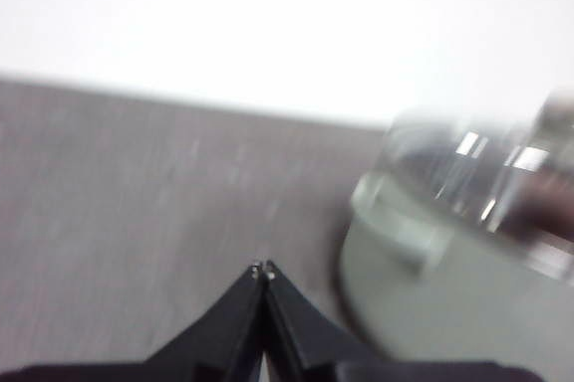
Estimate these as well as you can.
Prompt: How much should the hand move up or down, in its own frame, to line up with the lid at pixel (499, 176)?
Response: The up/down offset of the lid at pixel (499, 176) from the tool axis, in gripper coordinates, is 6.7 centimeters down.

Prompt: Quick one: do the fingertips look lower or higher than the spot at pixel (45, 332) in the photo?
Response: In the photo, the fingertips appear higher than the spot at pixel (45, 332).

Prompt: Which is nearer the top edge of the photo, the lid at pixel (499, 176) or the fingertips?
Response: The lid at pixel (499, 176) is nearer the top of the photo than the fingertips.

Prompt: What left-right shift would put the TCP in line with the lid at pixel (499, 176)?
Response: The sideways correction needed to align the end effector with the lid at pixel (499, 176) is 21.8 centimeters right.

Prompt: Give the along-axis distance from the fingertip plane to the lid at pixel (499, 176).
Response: The fingertips would come level with the lid at pixel (499, 176) after a forward move of 27.9 centimeters.

